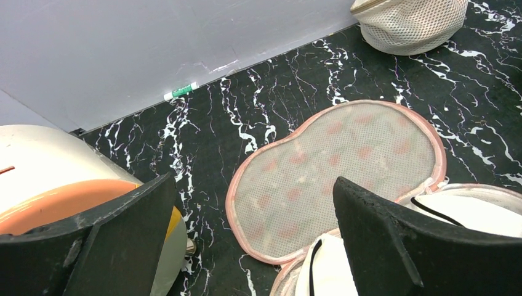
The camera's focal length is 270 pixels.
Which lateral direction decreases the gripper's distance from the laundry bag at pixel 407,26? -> right
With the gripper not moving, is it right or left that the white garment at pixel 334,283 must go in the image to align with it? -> left
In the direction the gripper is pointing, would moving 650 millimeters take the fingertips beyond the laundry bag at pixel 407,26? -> yes
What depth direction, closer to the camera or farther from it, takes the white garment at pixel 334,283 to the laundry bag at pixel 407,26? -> farther
